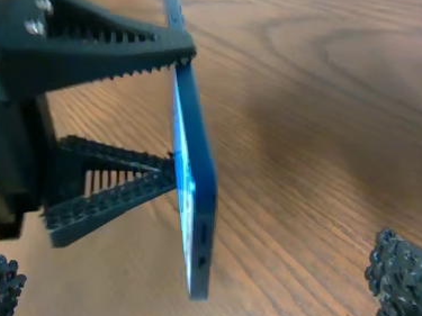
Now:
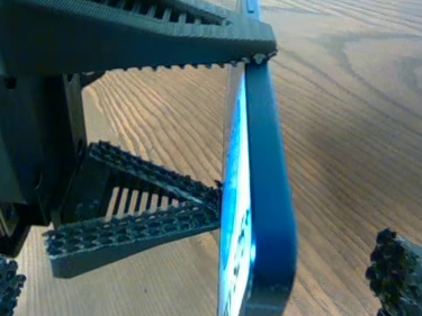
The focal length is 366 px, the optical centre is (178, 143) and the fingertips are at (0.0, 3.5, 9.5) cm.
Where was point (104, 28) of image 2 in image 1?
[72, 57]
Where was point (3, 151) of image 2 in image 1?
[7, 154]
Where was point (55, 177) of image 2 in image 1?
[37, 169]
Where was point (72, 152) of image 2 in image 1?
[48, 148]
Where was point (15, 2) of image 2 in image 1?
[10, 51]
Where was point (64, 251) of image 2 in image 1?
[59, 225]
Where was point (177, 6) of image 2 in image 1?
[119, 27]
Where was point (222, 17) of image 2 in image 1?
[153, 33]
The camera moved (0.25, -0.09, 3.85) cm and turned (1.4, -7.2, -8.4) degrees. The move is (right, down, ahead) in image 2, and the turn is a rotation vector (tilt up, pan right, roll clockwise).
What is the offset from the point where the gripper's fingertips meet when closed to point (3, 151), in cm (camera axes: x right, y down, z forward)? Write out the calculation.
Same point in image 1: (7, 154)
Lens distortion: small
Without the rotation = (7, 154) rotated by (-1.4, 7.2, 8.4) degrees = (60, 142)
Parallax in x = 60 − 3 = 57 px
Pixels from centre = 60 − 178 = -118 px
Depth = (focal length × move right − pixels from centre × move ahead) ÷ parallax = (366 × 0.25 − (-118) × 3.85) ÷ 57 = (91.5 − (-454.3)) ÷ 57 = 545.8 ÷ 57 = 9.6 cm
Right of the camera = (x − centre x) × depth ÷ focal length = (3 − 178) × 9.6 ÷ 366 = -4.6 cm
Down from the camera = (y − centre y) × depth ÷ focal length = (151 − 143) × 9.6 ÷ 366 = 0.2 cm
From the fingertips = (right, down, depth) − fingertips = (-4.6, 0.2, 9.6) − (0.0, 3.5, 9.5) = (-4.6, -3.3, 0.1) cm
Between the fingers? no
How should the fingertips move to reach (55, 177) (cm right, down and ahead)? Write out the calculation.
Same point in image 1: (37, 169)
Lens distortion: small
Without the rotation = (37, 169) rotated by (-1.4, 7.2, 8.4) degrees = (85, 160)
Parallax in x = 85 − 55 = 30 px
Pixels from centre = 85 − 178 = -93 px
Depth = (focal length × move right − pixels from centre × move ahead) ÷ parallax = (366 × 0.25 − (-93) × 3.85) ÷ 30 = (91.5 − (-358.05)) ÷ 30 = 449.55 ÷ 30 = 15.0 cm
Right of the camera = (x − centre x) × depth ÷ focal length = (55 − 178) × 15.0 ÷ 366 = -5.0 cm
Down from the camera = (y − centre y) × depth ÷ focal length = (177 − 143) × 15.0 ÷ 366 = 1.4 cm
From the fingertips = (right, down, depth) − fingertips = (-5.0, 1.4, 15.0) − (0.0, 3.5, 9.5) = (-5.0, -2.1, 5.5) cm
Between the fingers? no
